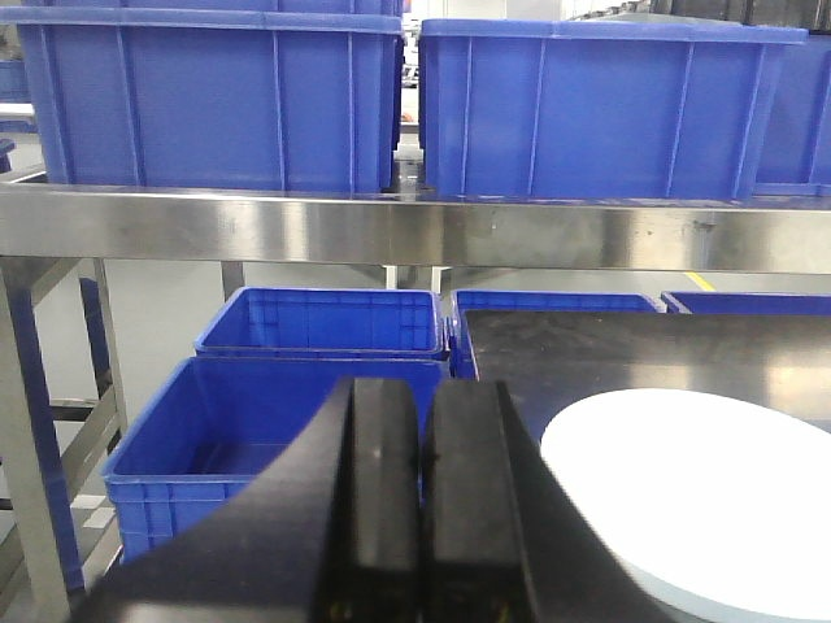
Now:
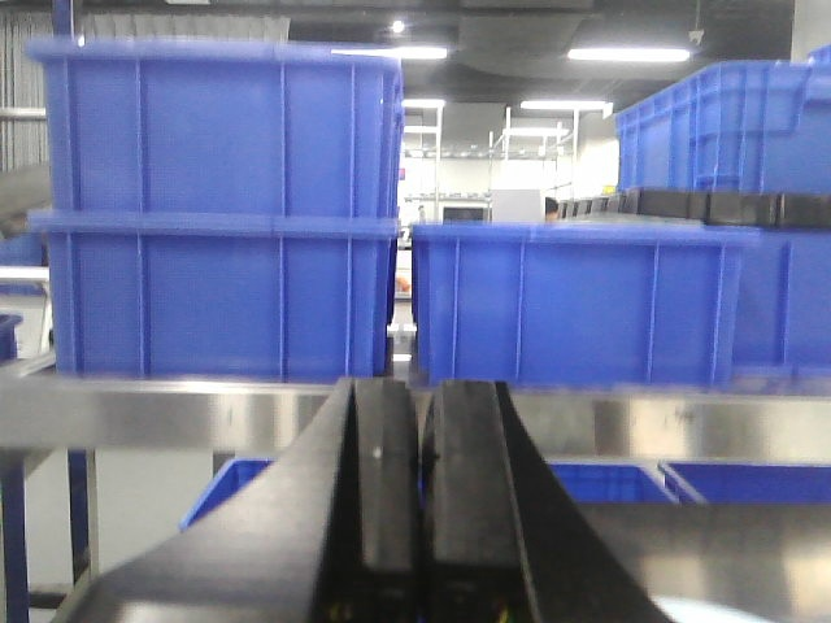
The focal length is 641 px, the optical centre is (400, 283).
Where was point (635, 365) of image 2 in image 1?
[655, 180]
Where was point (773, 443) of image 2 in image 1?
[790, 256]
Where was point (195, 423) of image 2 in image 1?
[198, 232]
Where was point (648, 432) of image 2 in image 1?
[662, 243]
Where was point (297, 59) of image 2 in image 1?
out of view
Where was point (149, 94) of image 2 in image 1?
out of view
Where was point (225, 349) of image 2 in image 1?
[222, 159]
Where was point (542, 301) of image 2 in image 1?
[560, 109]
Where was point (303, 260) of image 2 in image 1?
[300, 61]
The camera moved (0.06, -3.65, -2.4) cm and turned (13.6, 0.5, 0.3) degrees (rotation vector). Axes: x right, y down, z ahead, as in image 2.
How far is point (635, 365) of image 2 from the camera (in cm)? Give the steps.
In image 1: (655, 180)
Lens distortion: small
Without the rotation = (655, 180) rotated by (-13.6, -0.5, -0.3) degrees = (646, 332)
Shift in y = 332 − 365 = -33 px
Pixels from centre = 332 − 283 = 49 px
Depth = (focal length × move down − pixels from centre × move ahead) ÷ shift = (641 × (-3.65) − 49 × (-2.4)) ÷ (-33) = (-2339.65 − (-117.6)) ÷ (-33) = -2222.05 ÷ (-33) = 67.3 cm
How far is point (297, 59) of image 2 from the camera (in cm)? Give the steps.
In image 1: out of view, so can't triangulate
Depth ≈ 60.8 cm
